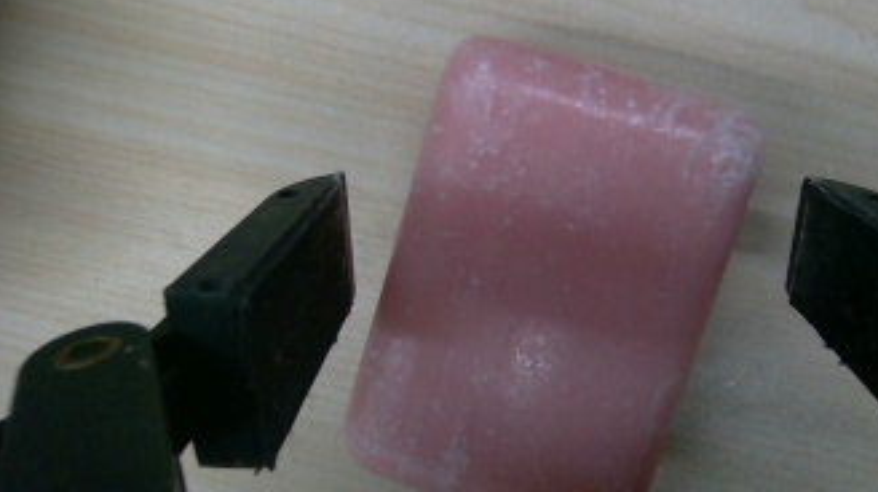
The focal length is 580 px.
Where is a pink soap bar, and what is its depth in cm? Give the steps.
Location: (584, 180)
Edge pixels: (397, 246), (701, 333)
Size in the image = sqrt((701 - 397)^2 + (333 - 246)^2) = 316 px
Actual size: about 5.0 cm
Depth = focal length * actual size / size in the image = 580 * 5.0 / 316 = 9.2 cm
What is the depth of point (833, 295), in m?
0.08
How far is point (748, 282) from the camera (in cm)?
11.6
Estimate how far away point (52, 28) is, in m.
0.13
